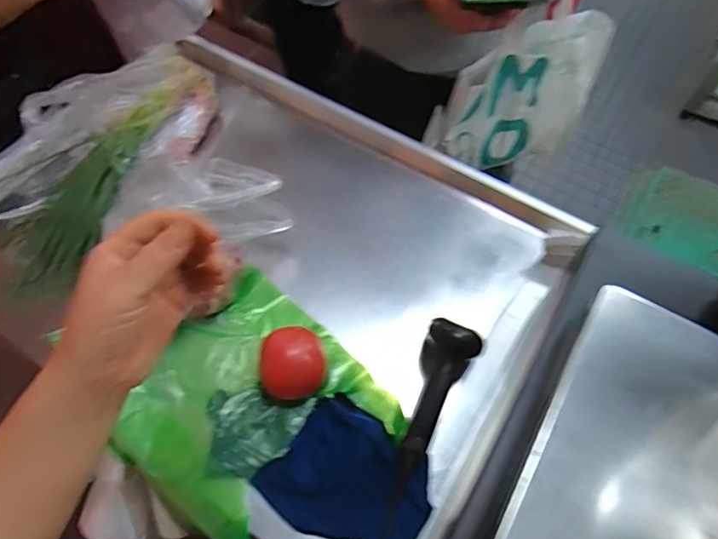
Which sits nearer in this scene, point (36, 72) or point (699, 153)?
point (36, 72)

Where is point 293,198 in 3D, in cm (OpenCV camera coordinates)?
(-8.9, -9.6, 67.5)

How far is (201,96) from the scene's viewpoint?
0.735 meters

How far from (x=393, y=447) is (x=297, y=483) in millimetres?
106

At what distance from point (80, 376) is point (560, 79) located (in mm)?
858

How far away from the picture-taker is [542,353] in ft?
1.690

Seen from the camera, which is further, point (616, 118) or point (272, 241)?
point (616, 118)

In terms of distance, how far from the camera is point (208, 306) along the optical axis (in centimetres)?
58.8

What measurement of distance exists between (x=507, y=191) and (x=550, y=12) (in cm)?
34.7

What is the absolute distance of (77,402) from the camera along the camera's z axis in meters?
0.279

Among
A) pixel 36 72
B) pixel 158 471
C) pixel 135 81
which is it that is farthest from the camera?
pixel 36 72

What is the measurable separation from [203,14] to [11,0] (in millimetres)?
243

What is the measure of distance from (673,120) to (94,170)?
207.6 cm

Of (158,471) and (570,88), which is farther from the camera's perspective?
(570,88)

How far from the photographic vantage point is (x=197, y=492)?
0.498 meters

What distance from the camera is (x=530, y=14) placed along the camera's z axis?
766 mm

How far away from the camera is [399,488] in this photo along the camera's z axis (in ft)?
1.715

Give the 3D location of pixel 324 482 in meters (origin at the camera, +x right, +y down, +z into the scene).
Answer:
(-0.037, 0.222, 0.520)

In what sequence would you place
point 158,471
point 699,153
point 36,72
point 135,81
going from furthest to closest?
point 699,153 > point 36,72 > point 135,81 > point 158,471

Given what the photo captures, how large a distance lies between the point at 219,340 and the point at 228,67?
0.484 metres

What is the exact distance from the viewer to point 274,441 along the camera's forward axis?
51.9cm

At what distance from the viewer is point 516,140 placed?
0.921 m

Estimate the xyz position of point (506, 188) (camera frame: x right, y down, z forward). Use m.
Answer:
(0.203, -0.112, 0.695)
